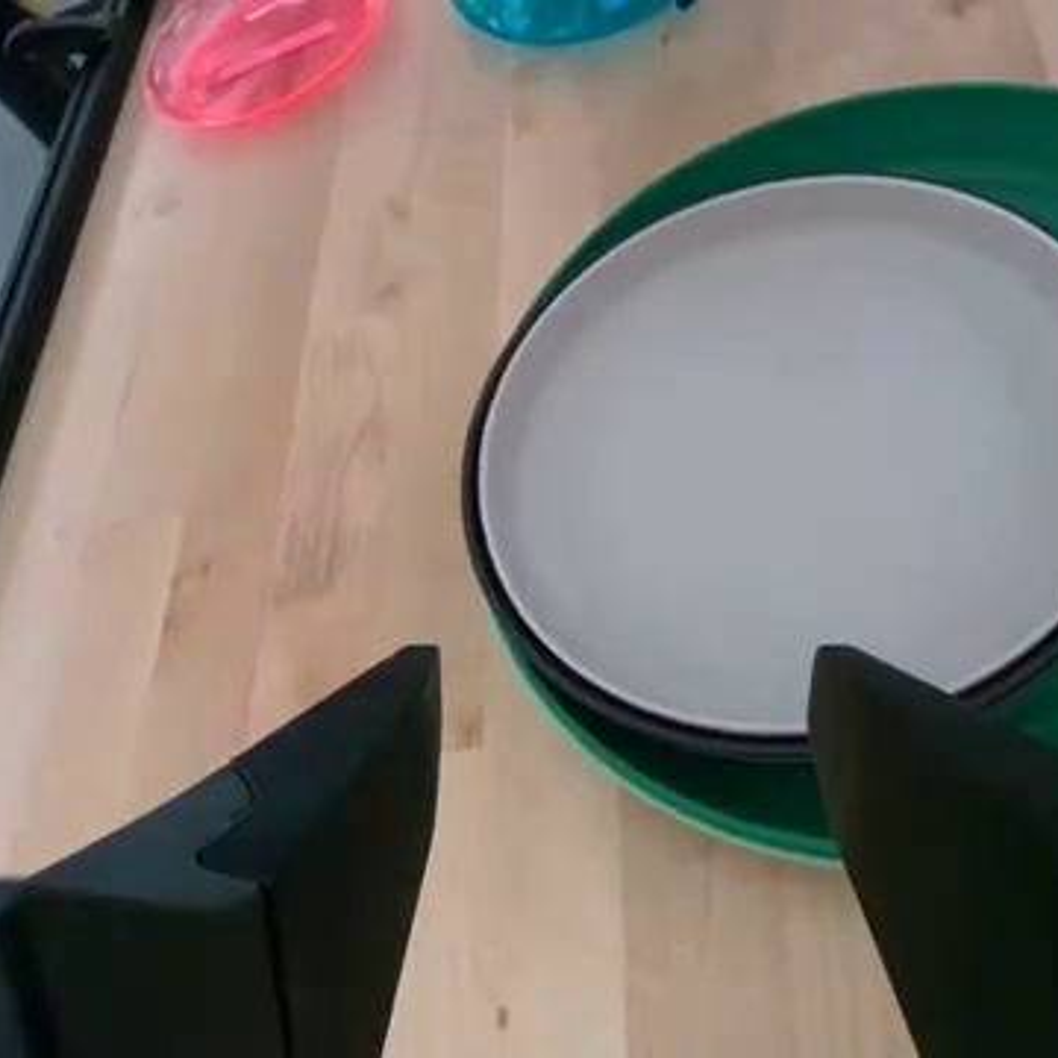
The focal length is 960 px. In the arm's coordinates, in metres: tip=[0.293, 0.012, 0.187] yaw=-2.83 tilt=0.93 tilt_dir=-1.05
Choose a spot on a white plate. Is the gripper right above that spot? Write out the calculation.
White plate: pixel (815, 442)
Spot straight below the gripper: (769, 949)
Error right in the image ~ 0.034 m
Error up in the image ~ 0.138 m
Image right, in the arm's axes = (cos(yaw), sin(yaw)) = (cos(-2.83), sin(-2.83)) = (-0.952, -0.307)
Image up, in the arm's axes = (-sin(yaw), cos(yaw)) = (0.307, -0.952)
Move = error right * image right + error up * image up = 0.034 * (-0.952, -0.307) + 0.138 * (0.307, -0.952) = (0.010, -0.142) m
Target = tip + move = (0.293, 0.012) + (0.010, -0.142) = (0.303, -0.130) m
Distance to move = sqrt(0.010**2 + (-0.142)**2) = 0.142 m
Lined up (within 0.02 m)? 0.142 >= 0.02, so no
